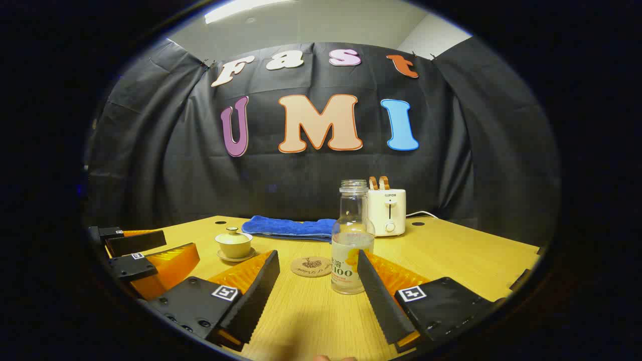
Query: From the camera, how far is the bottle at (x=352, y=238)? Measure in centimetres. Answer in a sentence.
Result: The camera is separated from the bottle at (x=352, y=238) by 20.7 cm.
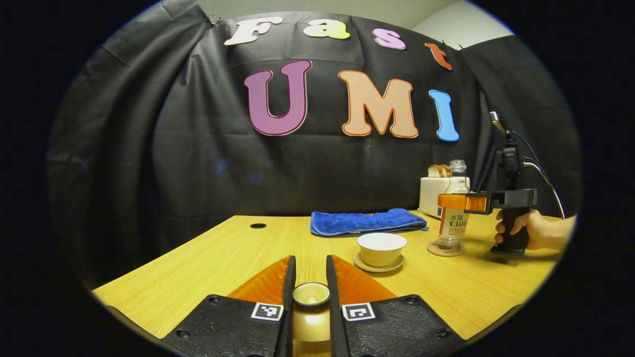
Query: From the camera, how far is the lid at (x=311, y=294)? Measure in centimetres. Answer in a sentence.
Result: The camera is separated from the lid at (x=311, y=294) by 9.0 cm.
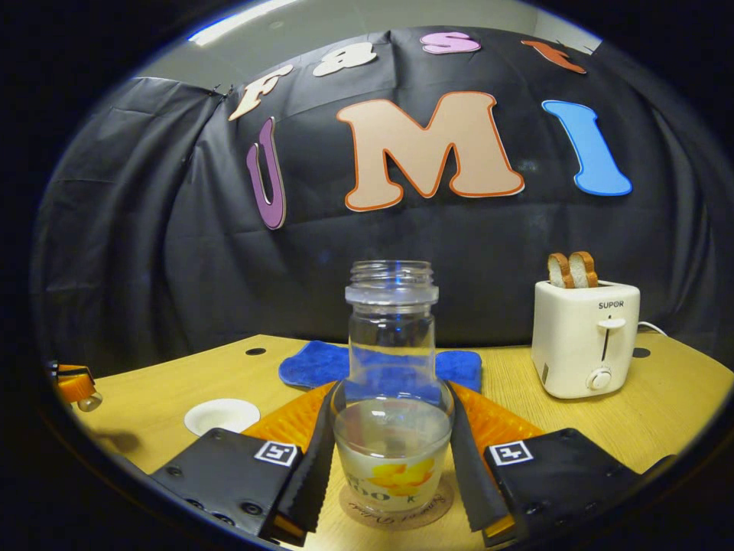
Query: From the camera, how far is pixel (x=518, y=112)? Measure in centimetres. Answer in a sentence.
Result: The camera is separated from pixel (x=518, y=112) by 37.1 cm.
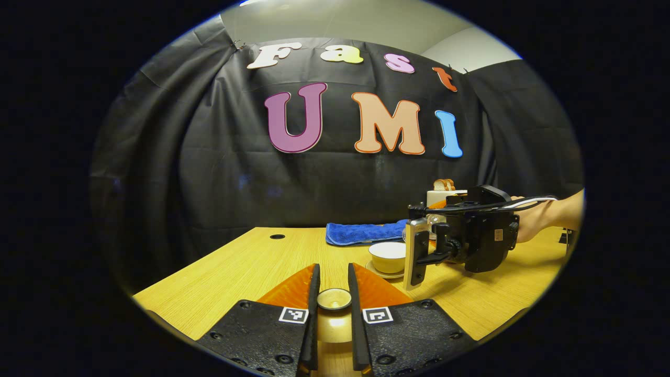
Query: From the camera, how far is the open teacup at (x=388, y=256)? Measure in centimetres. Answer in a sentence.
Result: The camera is separated from the open teacup at (x=388, y=256) by 26.0 cm.
